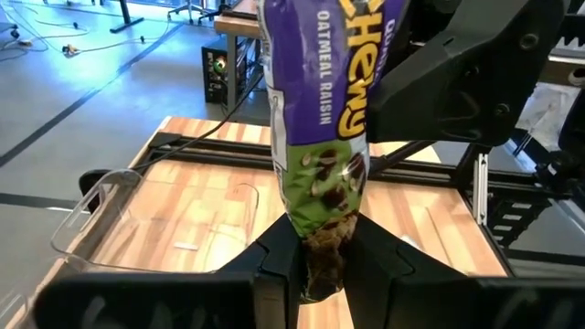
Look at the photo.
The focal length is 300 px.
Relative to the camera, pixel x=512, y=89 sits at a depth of 113 mm.
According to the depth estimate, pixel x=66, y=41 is 3612 mm from the camera.
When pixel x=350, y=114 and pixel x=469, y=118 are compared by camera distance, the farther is pixel x=469, y=118.
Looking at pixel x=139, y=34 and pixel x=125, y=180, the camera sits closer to pixel x=125, y=180.
